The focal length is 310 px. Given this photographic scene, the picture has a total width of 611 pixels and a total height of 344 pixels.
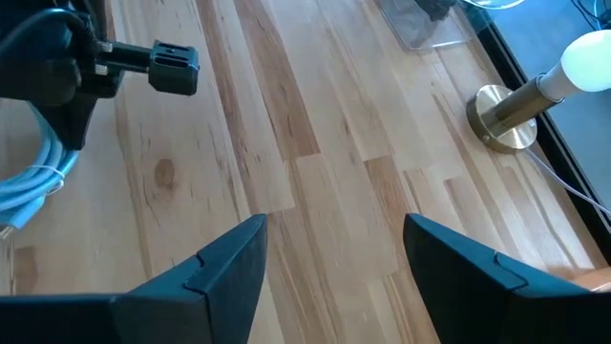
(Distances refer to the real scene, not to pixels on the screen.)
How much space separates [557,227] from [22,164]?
564mm

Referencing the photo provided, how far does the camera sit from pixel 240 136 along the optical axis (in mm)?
314

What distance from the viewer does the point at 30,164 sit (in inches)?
9.95

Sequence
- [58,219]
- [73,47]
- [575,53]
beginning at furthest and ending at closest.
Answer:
[575,53] → [58,219] → [73,47]

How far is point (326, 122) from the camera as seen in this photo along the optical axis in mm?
347

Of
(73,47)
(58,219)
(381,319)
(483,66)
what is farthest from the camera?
(483,66)

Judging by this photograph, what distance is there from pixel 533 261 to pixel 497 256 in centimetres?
36.1

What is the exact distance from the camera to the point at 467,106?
414 mm

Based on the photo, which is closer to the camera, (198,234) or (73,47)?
(73,47)

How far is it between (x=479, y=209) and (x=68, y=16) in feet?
1.32

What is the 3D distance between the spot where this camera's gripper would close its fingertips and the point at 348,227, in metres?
0.20

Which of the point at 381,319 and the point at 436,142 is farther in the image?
the point at 436,142

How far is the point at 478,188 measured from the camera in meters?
0.37

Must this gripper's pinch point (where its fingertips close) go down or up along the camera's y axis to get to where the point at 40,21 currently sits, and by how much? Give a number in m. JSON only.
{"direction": "up", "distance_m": 0.099}

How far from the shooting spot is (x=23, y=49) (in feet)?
0.51

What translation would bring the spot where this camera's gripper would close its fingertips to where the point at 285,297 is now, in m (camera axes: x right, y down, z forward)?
(-0.033, 0.090, 0.161)

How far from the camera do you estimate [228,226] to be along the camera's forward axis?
10.98 inches

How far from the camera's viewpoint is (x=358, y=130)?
35.5cm

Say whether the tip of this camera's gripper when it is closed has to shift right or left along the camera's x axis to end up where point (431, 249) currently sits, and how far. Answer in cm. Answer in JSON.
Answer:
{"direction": "right", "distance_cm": 2.3}

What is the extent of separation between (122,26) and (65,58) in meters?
0.20

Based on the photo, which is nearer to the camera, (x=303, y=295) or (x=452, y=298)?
(x=452, y=298)

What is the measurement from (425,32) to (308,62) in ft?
0.60

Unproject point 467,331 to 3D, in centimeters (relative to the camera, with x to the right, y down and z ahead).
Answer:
(3.6, 3.7, 7.2)

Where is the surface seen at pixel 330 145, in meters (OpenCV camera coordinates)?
(0.021, -0.030, 0.338)

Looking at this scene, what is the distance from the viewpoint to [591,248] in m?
0.38

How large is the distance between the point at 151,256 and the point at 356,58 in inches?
12.62

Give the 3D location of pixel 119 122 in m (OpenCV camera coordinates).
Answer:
(-0.179, -0.047, 0.287)
